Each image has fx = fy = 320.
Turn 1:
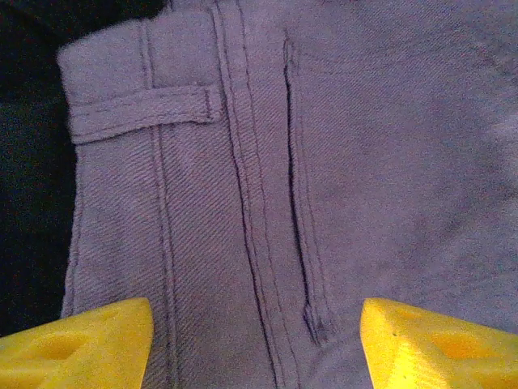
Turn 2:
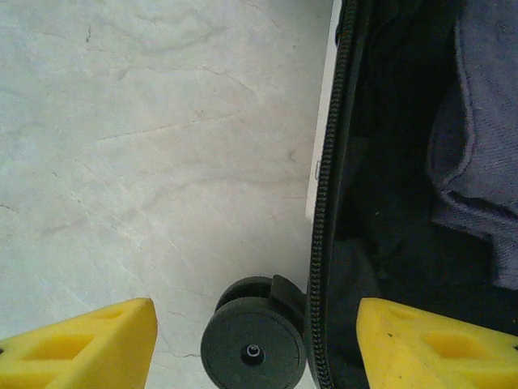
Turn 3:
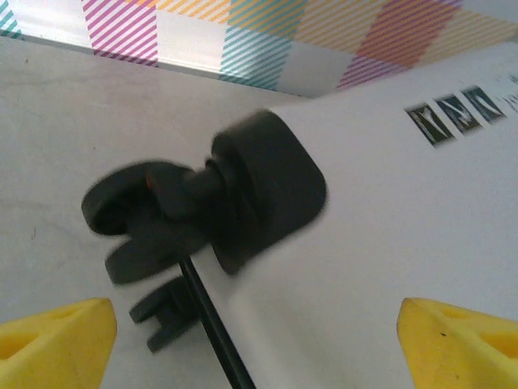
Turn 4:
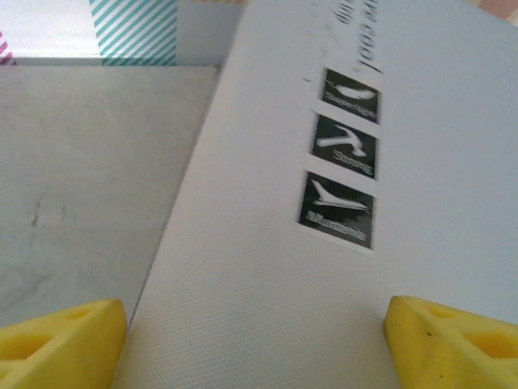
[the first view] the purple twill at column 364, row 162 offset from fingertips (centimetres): right: 5, up: 2 and forward: 7
